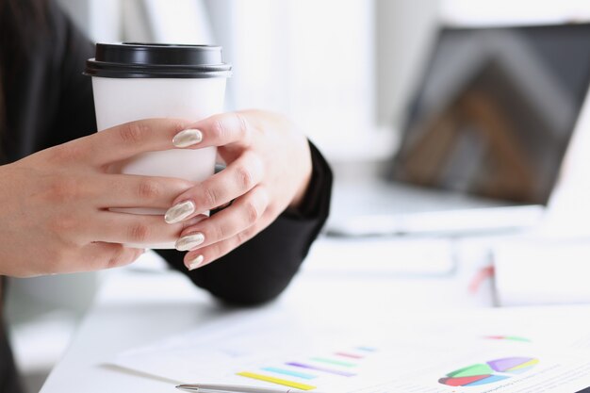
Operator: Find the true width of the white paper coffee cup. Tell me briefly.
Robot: 8.1 cm
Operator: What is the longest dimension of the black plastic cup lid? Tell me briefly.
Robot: 8.9 cm.
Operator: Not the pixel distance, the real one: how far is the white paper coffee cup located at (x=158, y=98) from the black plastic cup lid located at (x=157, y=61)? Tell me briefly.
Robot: That's roughly 2.6 cm.
